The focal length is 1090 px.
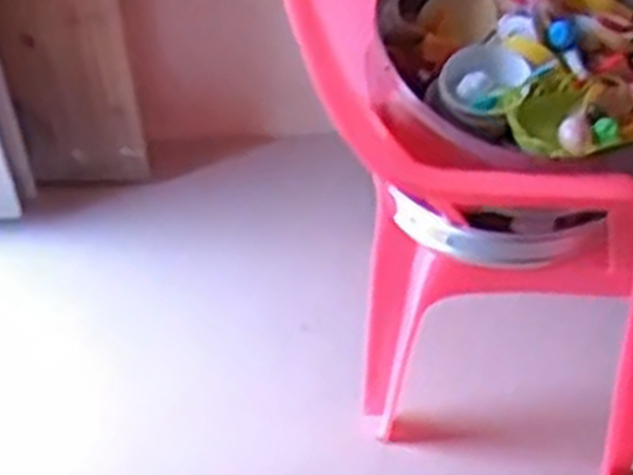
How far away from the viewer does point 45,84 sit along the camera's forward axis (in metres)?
1.899

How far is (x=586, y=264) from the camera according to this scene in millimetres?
1347

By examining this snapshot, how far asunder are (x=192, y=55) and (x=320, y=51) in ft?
2.576

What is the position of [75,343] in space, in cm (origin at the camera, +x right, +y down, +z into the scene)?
(-45.5, 20.0, 206.4)

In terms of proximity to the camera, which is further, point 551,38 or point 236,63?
point 236,63

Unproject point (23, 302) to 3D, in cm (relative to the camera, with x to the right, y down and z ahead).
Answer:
(-56.5, 12.6, 211.6)

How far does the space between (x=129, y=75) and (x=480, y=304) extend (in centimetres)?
82.8

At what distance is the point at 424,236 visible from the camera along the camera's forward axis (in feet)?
4.644

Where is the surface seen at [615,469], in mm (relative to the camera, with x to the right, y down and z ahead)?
(445, 344, 1616)

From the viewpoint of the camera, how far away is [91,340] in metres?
2.062

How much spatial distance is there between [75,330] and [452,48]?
3.476 ft

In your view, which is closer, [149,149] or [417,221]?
[417,221]

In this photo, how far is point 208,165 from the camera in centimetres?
209.7

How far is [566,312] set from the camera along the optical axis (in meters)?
1.440

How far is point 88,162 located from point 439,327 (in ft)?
2.764

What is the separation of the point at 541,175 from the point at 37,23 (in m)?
0.994

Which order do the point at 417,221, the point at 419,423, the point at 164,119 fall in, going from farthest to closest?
the point at 164,119 → the point at 419,423 → the point at 417,221

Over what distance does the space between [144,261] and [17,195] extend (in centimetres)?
25.8

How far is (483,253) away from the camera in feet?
4.519

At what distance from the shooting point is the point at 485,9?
136.4 cm

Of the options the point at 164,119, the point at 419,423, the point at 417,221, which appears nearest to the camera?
the point at 417,221

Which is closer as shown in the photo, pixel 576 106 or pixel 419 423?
pixel 576 106

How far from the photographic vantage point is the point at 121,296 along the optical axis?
2.050 m
